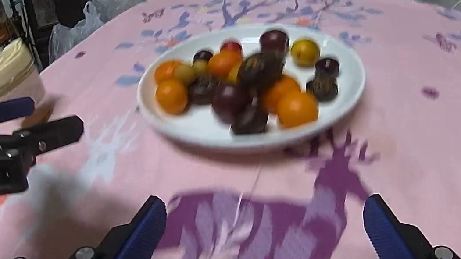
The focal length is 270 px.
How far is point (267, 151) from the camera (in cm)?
24.2
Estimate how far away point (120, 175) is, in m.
0.232
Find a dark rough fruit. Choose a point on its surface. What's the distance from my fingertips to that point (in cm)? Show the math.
Where the fingertips would meet: at (268, 199), depth ≈ 12.9 cm
Dark rough fruit: at (231, 100), depth ≈ 24.6 cm
Forward = object depth − fingertip depth = 24.6 − 12.9 = 11.7 cm
Right of the fingertips ≈ -3.3 cm
Down from the fingertips ≈ -5.9 cm
Distance = √(forward² + right² + down²) = √(11.7² + (-3.3)² + (-5.9)²) = 13.5 cm
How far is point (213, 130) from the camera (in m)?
0.260
